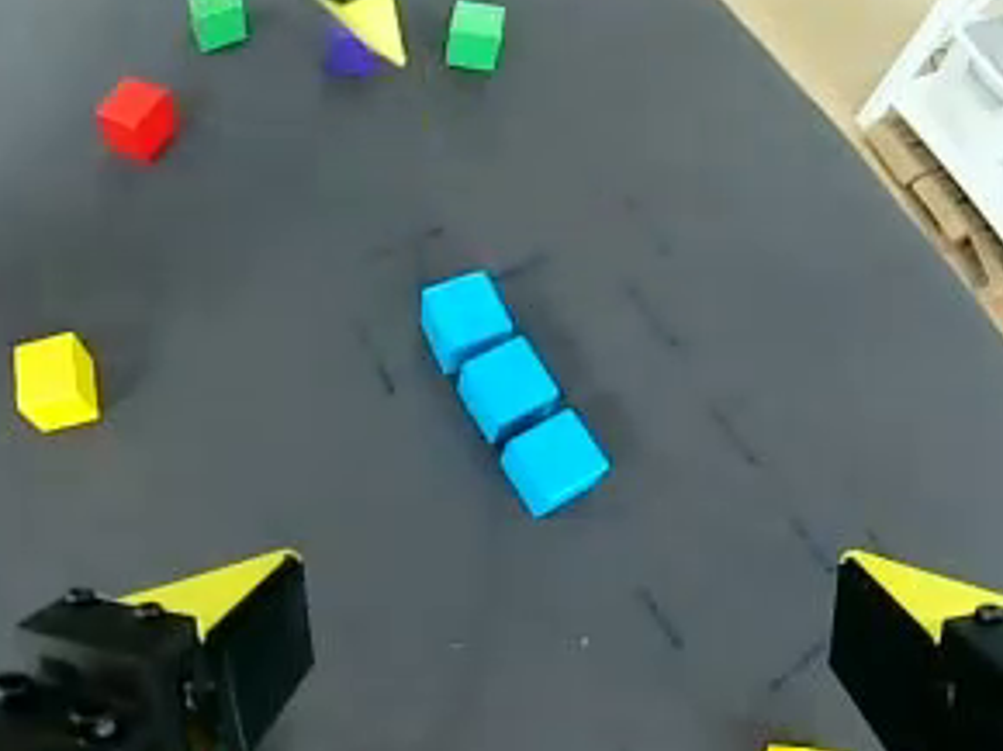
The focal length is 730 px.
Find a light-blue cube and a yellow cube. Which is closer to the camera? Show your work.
Light-blue cube: pixel (555, 462), depth ≈ 28.7 cm
Yellow cube: pixel (57, 375), depth ≈ 24.3 cm
Comparison: 24.3 < 28.7
Answer: yellow cube
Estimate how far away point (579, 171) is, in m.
0.40
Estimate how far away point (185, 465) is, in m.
0.27
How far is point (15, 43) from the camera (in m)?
0.35
